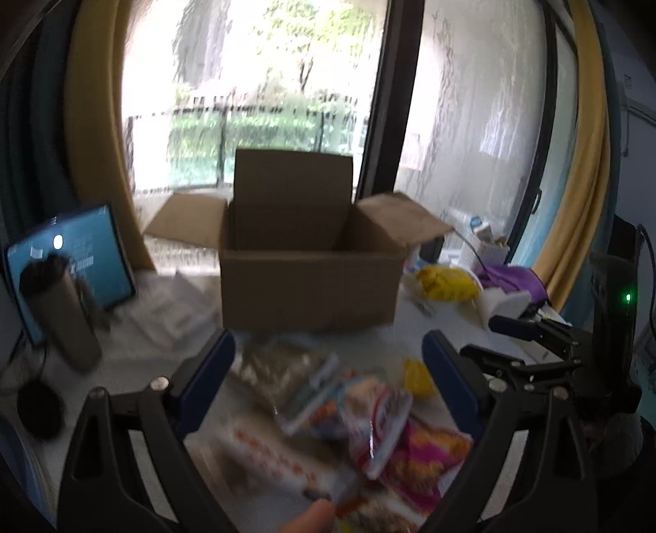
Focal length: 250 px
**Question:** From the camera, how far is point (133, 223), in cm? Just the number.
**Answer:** 34.6

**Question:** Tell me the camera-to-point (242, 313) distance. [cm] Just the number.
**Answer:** 31.6

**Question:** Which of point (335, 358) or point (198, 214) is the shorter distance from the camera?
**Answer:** point (335, 358)

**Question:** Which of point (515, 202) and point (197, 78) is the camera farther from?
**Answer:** point (515, 202)

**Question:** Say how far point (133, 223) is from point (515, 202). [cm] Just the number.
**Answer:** 131.8

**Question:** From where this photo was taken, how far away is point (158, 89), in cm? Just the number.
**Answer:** 33.9

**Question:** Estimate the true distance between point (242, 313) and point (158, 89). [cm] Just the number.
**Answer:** 49.4

